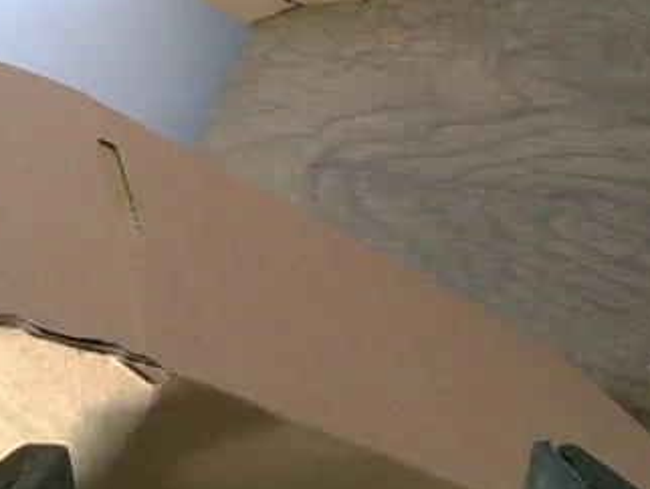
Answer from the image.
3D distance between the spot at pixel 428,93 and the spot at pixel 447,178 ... 0.066 meters
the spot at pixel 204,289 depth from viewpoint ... 0.135 meters
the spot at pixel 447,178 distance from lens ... 0.414 meters
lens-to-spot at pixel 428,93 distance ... 0.454 meters
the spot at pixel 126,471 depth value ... 0.108 meters
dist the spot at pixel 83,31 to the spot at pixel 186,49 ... 0.098 meters
